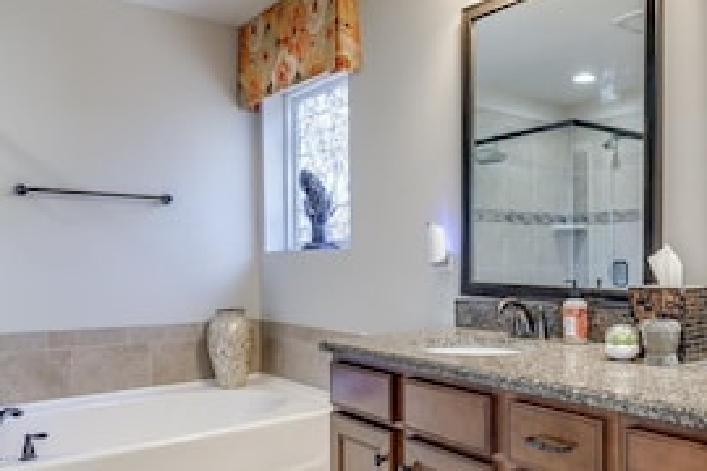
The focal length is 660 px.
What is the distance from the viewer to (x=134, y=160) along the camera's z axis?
374cm

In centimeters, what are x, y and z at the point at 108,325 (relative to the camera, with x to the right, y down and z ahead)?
(-115, 46, 365)

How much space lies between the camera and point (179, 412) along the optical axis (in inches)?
138

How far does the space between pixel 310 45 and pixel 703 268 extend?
222 centimetres

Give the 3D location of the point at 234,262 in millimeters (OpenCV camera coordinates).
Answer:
(-612, 163, 3969)

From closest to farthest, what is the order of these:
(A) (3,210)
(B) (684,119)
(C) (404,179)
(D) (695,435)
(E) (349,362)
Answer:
(D) (695,435), (B) (684,119), (E) (349,362), (C) (404,179), (A) (3,210)

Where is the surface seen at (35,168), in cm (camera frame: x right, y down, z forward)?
(-141, -30, 351)

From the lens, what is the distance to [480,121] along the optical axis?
2.34 m

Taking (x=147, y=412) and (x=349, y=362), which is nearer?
(x=349, y=362)

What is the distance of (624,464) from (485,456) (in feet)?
1.24

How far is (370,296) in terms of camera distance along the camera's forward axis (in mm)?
3002

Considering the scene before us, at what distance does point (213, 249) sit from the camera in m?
3.92

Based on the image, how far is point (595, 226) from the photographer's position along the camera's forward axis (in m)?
1.88

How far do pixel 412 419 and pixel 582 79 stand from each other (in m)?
1.14

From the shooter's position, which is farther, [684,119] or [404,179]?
[404,179]

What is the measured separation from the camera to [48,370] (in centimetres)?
349

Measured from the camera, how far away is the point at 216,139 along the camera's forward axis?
3.94 meters

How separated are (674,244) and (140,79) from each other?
9.68 ft

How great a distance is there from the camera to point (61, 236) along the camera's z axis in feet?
11.7

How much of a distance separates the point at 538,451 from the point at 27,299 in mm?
2872

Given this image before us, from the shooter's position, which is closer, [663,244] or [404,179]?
[663,244]

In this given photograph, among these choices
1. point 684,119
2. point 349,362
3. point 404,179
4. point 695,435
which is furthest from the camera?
point 404,179

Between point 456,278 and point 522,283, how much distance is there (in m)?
0.35
